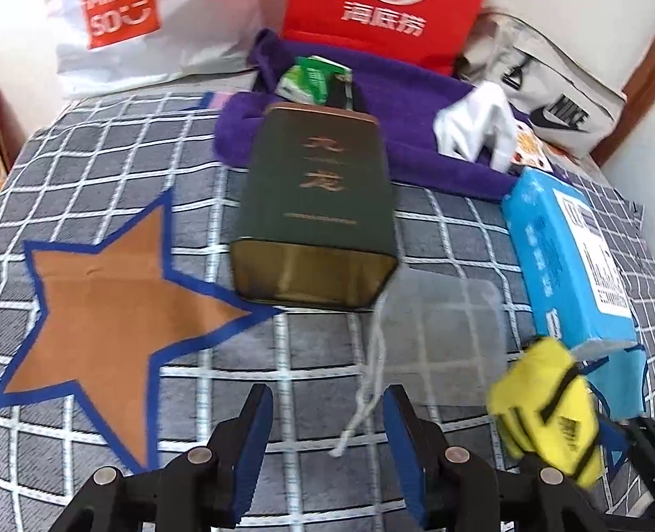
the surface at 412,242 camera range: 0.24 meters
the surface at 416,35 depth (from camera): 0.32 meters
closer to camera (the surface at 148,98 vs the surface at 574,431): the surface at 574,431
